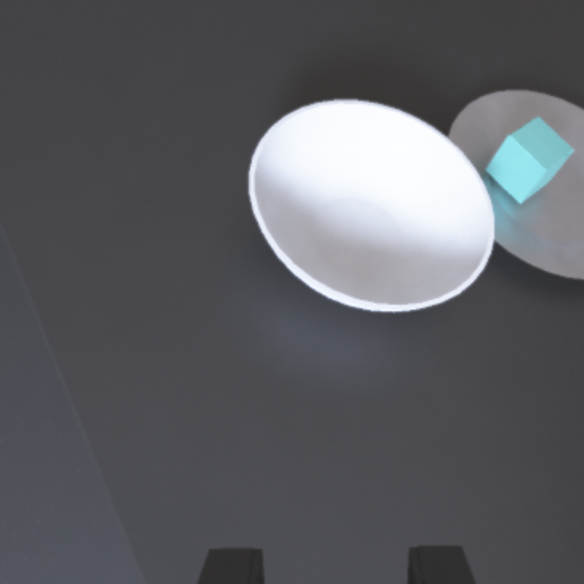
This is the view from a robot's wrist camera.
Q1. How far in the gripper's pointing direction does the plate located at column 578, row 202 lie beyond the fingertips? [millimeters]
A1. around 400 mm

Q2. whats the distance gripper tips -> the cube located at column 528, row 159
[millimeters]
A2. around 392 mm

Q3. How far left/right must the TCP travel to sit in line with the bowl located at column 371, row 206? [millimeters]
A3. right 27 mm

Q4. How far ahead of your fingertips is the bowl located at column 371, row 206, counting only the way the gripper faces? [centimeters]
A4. around 35.0 cm

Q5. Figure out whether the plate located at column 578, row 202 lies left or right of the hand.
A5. right

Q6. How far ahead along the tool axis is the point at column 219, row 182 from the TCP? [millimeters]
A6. around 340 mm

